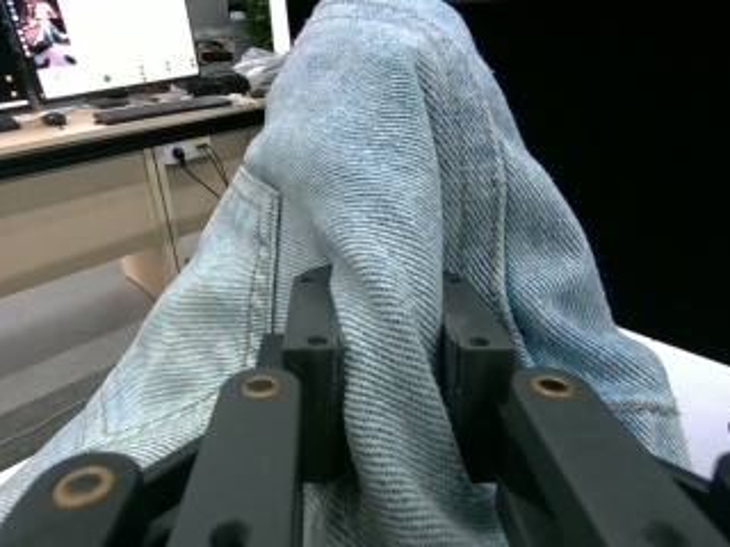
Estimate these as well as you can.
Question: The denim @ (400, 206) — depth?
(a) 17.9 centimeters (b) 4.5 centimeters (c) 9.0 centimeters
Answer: c

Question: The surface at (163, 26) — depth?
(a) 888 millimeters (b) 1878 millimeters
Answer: b

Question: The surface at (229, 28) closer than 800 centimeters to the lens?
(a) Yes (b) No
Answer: a

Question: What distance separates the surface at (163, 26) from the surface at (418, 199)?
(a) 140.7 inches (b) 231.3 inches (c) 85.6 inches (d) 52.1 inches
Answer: c

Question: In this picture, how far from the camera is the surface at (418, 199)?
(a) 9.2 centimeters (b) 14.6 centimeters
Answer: a

